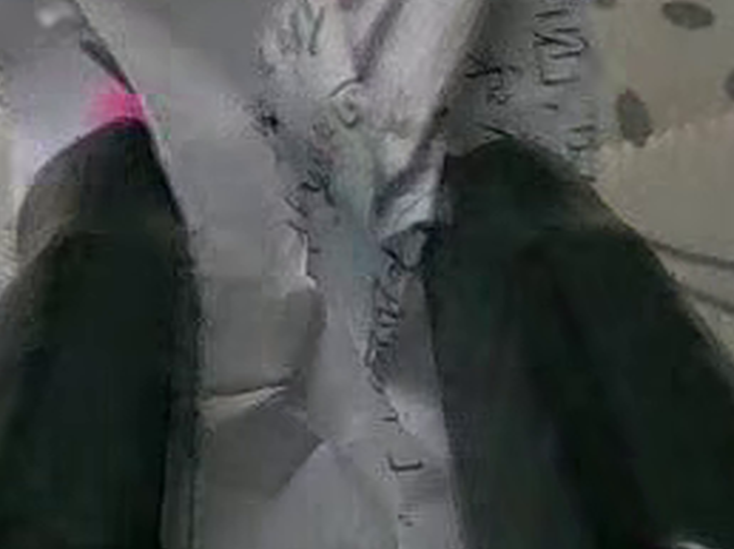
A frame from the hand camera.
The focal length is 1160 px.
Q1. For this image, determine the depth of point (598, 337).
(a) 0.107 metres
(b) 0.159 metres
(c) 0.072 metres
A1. (c) 0.072 metres

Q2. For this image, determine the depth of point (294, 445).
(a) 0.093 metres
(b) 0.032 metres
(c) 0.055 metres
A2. (a) 0.093 metres

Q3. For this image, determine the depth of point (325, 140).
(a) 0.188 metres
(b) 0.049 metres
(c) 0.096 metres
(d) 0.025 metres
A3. (c) 0.096 metres

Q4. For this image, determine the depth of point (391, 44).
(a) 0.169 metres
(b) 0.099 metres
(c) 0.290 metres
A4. (b) 0.099 metres

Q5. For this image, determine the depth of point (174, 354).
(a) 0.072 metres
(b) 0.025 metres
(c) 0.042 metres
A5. (a) 0.072 metres

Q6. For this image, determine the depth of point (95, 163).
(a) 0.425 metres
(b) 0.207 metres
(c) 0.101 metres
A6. (c) 0.101 metres

